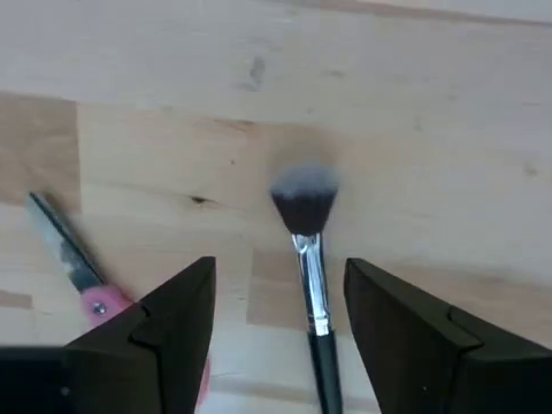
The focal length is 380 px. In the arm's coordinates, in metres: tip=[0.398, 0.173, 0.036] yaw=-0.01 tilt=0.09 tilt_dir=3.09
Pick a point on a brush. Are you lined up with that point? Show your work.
Brush: pixel (314, 276)
Spot straight below the gripper: (283, 220)
Gap right in the image: about 0.013 m
Gap up in the image: about -0.024 m
Image right, in the arm's axes = (cos(yaw), sin(yaw)) = (cos(-0.01), sin(-0.01)) = (1.000, -0.010)
Image up, in the arm's axes = (-sin(yaw), cos(yaw)) = (0.010, 1.000)
Move = gap right * image right + gap up * image up = 0.013 * (1.000, -0.010) + (-0.024) * (0.010, 1.000) = (0.013, -0.024) m
New position = tip + move = (0.398, 0.173) + (0.013, -0.024) = (0.411, 0.149) m
Length of the move = sqrt(0.013^2 + (-0.024)^2) = 0.027 m
Lined up (within 0.02 m)? 0.027 >= 0.02, so no
